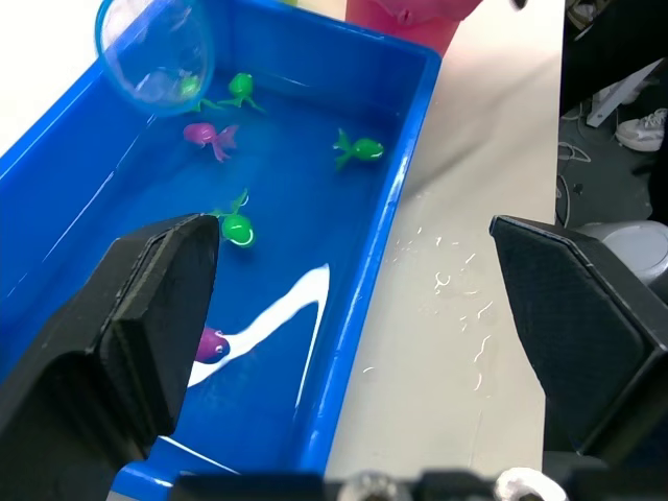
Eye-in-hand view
I'd like to know which is nearer the camera: the surface at <665, 308> or the surface at <660, 261>.
The surface at <665, 308>.

I'd like to know which is nearer the camera: the surface at <271, 179> or the surface at <621, 37>.
The surface at <271, 179>.

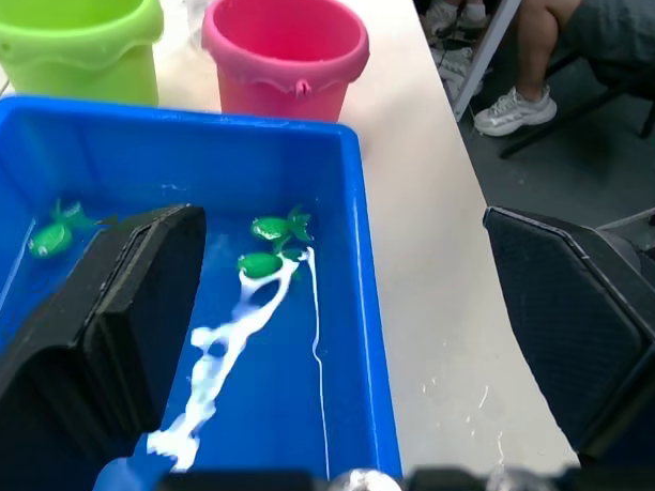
I'd like to know which is nearer the camera: the surface at <85, 122> or the surface at <103, 330>.
The surface at <103, 330>.

I'd like to know which is nearer the camera: the surface at <541, 72> or the surface at <315, 276>.
The surface at <315, 276>.

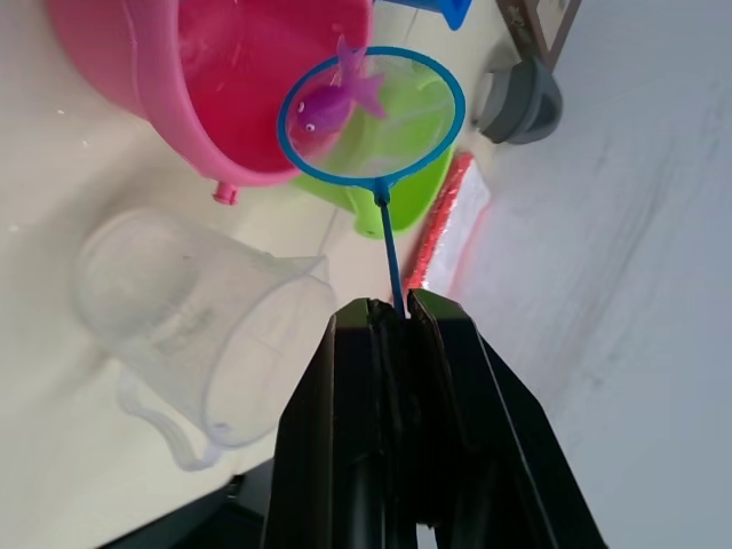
I'd like to know which is nearer the camera: the surface at <154, 208> or the surface at <435, 125>.
The surface at <435, 125>.

I'd like to know which is nearer the camera: the surface at <158, 64> or the surface at <292, 442>.
The surface at <292, 442>.

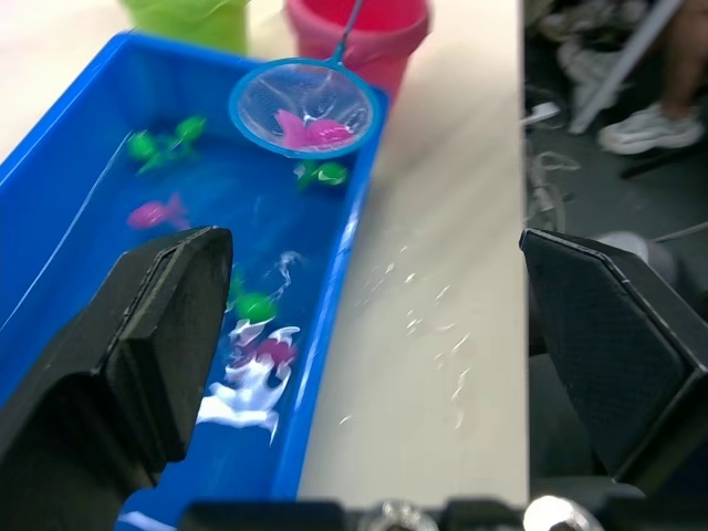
I'd like to know which is nearer the camera: the surface at <456, 215> or the surface at <135, 44>.
The surface at <135, 44>.

I'd like to know which is nearer the camera: the surface at <152, 209> or the surface at <668, 436>.
The surface at <668, 436>.

